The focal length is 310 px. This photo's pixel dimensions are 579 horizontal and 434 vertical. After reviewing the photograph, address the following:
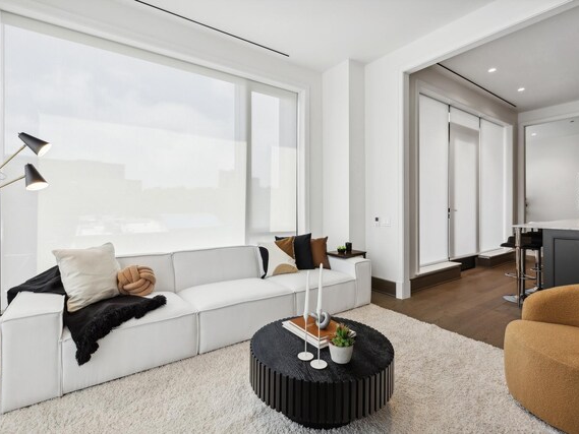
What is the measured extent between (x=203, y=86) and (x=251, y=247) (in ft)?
6.35

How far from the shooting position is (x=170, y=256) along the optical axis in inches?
119

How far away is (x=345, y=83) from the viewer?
412 cm

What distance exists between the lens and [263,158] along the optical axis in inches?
160

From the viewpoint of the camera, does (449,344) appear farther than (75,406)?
Yes

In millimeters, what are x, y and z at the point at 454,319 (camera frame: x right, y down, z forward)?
(1694, 1055, 3144)

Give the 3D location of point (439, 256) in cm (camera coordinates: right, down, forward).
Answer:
(246, 65, 503)

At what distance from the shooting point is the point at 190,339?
240 cm

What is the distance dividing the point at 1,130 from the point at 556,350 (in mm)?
4127

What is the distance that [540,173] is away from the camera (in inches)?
305

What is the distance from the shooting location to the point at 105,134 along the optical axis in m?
3.02

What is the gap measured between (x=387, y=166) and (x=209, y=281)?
103 inches

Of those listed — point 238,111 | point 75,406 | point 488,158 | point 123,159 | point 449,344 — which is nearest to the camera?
point 75,406

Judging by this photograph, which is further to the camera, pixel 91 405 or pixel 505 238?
pixel 505 238

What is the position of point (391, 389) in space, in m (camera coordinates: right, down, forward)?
(0.52, 0.88, 1.57)

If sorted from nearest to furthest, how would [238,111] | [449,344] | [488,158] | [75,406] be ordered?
[75,406], [449,344], [238,111], [488,158]

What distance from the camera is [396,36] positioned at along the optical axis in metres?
3.55

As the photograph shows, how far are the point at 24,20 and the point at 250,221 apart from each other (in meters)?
2.75

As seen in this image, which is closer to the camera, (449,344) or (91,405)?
(91,405)

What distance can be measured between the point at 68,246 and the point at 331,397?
105 inches

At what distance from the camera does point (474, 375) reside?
210 cm

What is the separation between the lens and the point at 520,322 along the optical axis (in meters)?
1.92

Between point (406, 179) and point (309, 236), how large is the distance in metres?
1.44
